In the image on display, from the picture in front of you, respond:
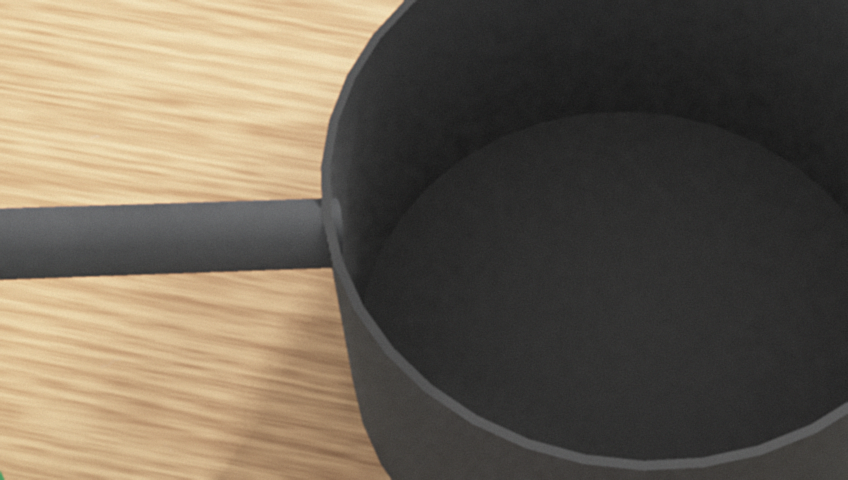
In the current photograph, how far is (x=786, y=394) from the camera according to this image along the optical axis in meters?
0.835

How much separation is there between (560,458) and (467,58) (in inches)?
7.20

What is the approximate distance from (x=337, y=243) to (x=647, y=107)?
7.47 inches

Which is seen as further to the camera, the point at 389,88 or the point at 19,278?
the point at 389,88

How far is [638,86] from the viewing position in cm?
87.9

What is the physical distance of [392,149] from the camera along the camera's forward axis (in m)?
0.834

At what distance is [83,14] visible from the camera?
3.046 ft

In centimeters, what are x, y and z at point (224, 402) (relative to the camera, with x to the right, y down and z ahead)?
(-6.9, 5.6, 84.5)

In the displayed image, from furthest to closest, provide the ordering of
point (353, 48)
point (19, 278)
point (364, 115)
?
point (353, 48) → point (364, 115) → point (19, 278)

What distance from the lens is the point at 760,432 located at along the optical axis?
0.828 m

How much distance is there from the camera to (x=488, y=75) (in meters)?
0.852

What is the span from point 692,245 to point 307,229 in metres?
0.178

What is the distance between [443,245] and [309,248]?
0.129m

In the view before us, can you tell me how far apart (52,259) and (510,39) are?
194 millimetres

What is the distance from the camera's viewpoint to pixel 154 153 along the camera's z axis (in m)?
0.897

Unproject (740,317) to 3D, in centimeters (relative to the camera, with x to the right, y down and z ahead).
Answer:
(11.1, 2.7, 85.0)

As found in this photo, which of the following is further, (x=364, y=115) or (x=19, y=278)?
(x=364, y=115)

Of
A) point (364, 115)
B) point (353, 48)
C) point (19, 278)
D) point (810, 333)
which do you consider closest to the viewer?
point (19, 278)

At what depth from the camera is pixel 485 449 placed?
2.370 ft

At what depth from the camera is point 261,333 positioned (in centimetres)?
85.8

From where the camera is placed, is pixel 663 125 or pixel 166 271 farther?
pixel 663 125

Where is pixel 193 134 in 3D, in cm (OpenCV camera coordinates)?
(-8.5, -3.9, 90.0)

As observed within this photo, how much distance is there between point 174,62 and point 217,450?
0.162 meters
